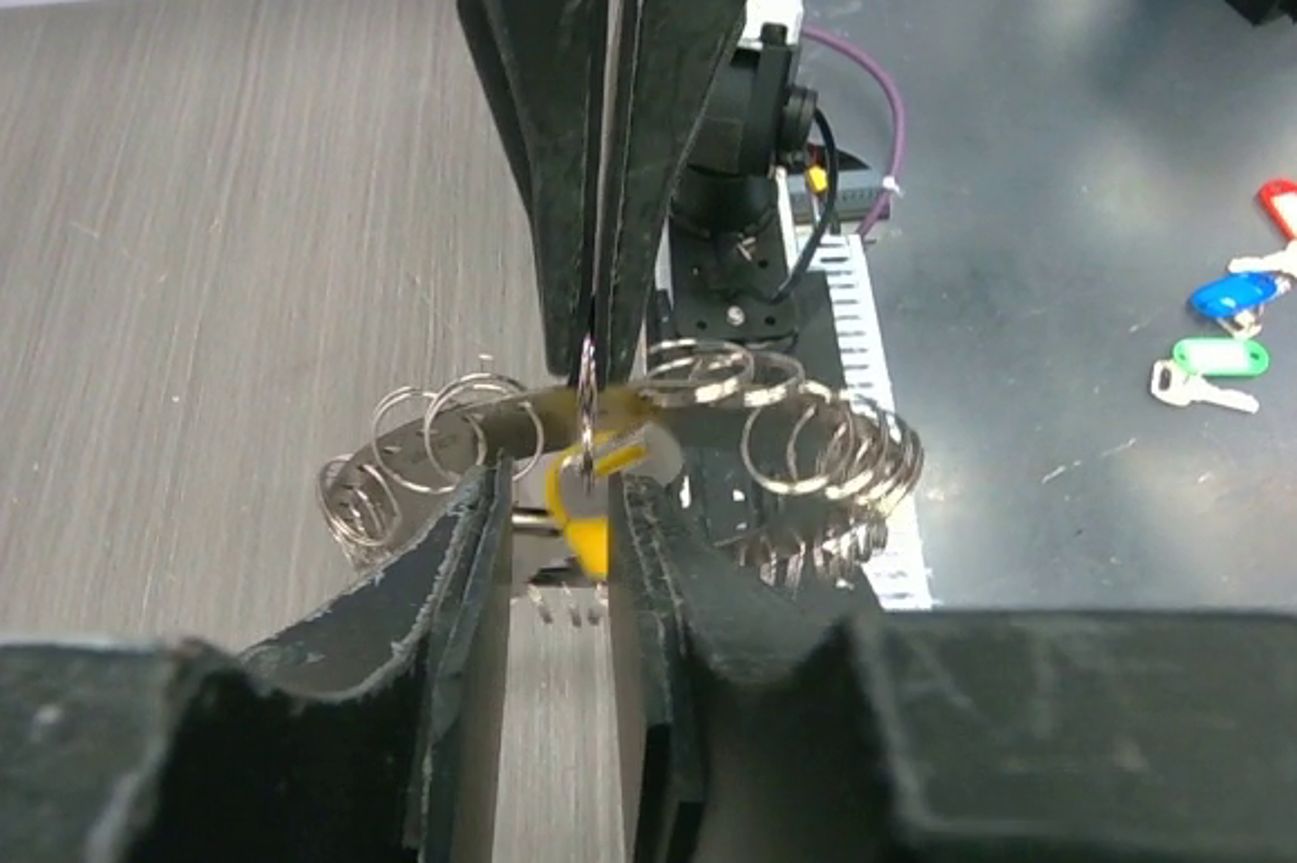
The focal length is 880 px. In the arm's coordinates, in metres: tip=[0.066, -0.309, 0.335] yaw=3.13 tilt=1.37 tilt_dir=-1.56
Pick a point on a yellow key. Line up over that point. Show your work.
Yellow key: at (582, 544)
Where the gripper would land: (569, 505)
Gap right in the picture ≈ 0.002 m
Gap up in the picture ≈ -0.005 m
Picture right, in the arm's axes = (cos(yaw), sin(yaw)) = (cos(3.13), sin(3.13)) = (-1.000, 0.012)
Picture up, in the arm's axes = (-sin(yaw), cos(yaw)) = (-0.012, -1.000)
Move = gap right × picture right + gap up × picture up = 0.002 × (-1.000, 0.012) + (-0.005) × (-0.012, -1.000) = (-0.002, 0.005) m
Target = tip + move = (0.066, -0.309) + (-0.002, 0.005) = (0.064, -0.304) m
Length of the move = √((-0.002)² + 0.005²) = 0.005 m
Lined up already (within 0.02 m)? 0.005 < 0.02, so yes
